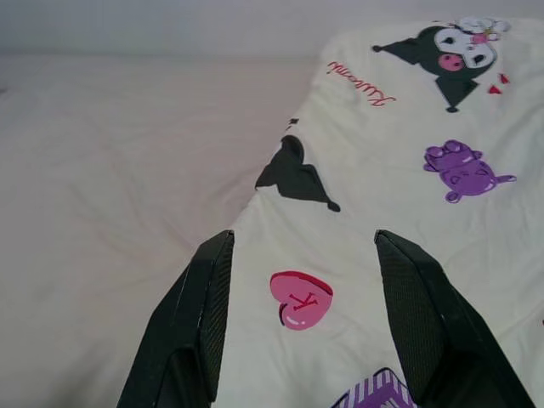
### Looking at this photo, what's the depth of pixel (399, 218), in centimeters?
42.2 cm.

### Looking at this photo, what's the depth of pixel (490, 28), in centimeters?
63.0 cm.

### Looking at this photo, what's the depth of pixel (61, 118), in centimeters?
83.7 cm.

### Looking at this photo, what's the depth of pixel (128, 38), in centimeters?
96.5 cm.

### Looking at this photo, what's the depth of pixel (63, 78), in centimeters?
94.7 cm.

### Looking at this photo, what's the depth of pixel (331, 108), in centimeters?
58.1 cm.

